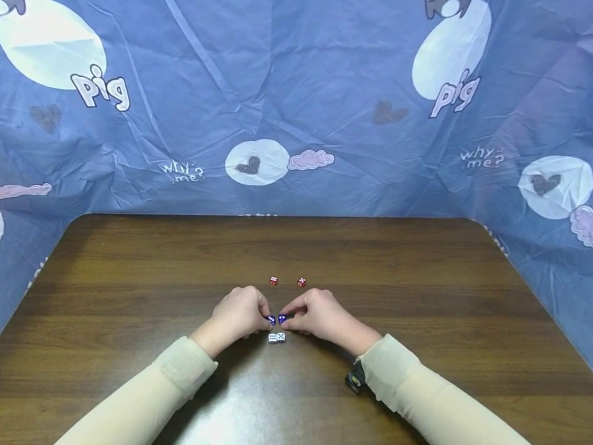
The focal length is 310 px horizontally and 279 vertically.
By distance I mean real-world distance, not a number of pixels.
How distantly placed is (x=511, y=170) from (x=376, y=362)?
1.744 feet

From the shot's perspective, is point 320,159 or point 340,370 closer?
point 340,370

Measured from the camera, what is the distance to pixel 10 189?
18.67 inches

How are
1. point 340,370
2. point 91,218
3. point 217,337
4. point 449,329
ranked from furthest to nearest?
point 91,218, point 449,329, point 340,370, point 217,337

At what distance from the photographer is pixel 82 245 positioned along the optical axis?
2.056ft

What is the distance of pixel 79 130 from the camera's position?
0.523 meters

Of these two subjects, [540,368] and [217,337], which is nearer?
[217,337]

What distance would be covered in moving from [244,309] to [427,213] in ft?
1.810

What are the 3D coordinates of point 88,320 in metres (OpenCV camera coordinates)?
(-0.371, 0.195, 0.518)

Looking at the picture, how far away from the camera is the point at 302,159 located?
0.612m

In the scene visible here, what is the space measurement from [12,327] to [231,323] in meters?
0.408

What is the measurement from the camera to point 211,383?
477 millimetres

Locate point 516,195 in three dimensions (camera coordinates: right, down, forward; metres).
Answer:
(0.454, -0.061, 0.699)

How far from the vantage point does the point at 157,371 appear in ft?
1.202

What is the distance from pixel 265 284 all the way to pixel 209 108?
375 millimetres

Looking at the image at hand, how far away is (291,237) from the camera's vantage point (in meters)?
0.724

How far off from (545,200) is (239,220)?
2.039 ft

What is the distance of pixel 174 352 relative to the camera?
38.2 centimetres

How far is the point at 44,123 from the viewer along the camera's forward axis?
47.0cm

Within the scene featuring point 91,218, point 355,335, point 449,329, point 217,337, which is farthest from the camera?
point 91,218

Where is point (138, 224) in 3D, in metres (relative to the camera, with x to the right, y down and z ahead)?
(-0.375, 0.006, 0.701)

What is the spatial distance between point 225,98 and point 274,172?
196 millimetres
